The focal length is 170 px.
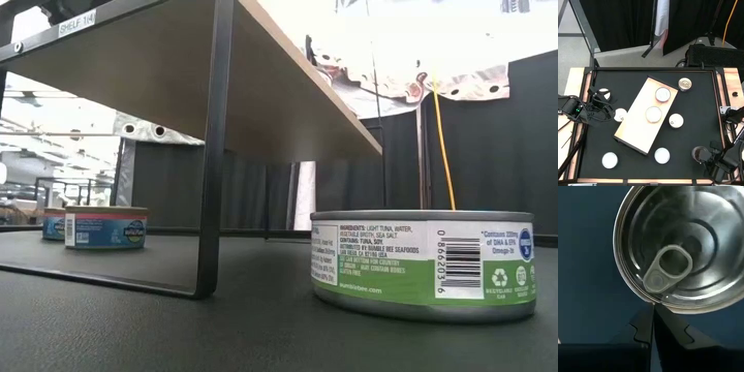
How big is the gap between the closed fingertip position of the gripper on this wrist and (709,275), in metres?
0.056

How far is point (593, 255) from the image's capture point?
0.461ft

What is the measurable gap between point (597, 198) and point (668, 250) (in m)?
0.070

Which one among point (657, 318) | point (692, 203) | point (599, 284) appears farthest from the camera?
point (599, 284)

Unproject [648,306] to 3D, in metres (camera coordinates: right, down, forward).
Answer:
(-0.002, 0.016, 0.098)

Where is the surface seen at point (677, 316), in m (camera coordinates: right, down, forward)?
(0.013, 0.019, 0.084)

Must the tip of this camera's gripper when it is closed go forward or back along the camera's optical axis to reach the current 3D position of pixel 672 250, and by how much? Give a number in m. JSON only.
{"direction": "forward", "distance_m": 0.019}

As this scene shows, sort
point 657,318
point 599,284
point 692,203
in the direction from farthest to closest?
1. point 599,284
2. point 692,203
3. point 657,318

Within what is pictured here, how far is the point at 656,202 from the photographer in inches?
4.81

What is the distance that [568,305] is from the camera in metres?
0.150

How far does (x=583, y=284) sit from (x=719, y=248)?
118 millimetres

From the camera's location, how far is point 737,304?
15.5 cm

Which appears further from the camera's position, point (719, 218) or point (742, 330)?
point (742, 330)

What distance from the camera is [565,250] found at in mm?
138

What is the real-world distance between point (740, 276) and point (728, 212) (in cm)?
4.9

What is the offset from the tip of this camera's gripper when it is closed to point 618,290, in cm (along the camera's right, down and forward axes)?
(-3.1, -0.9, 4.0)

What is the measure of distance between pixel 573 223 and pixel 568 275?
4.5 centimetres

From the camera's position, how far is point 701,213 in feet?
0.417

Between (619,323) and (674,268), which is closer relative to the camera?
(674,268)

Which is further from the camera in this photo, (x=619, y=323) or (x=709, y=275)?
(x=619, y=323)

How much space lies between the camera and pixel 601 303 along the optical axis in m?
0.152

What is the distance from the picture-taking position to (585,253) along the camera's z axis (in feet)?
0.457

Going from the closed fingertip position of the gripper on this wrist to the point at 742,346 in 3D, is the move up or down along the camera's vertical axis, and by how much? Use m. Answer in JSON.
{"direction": "down", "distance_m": 0.048}

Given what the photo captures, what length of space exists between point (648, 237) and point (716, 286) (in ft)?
0.218

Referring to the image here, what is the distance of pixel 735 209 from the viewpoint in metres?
0.126

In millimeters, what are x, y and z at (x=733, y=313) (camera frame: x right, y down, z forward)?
(75, 31, 156)

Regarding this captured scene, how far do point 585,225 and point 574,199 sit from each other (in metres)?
0.021
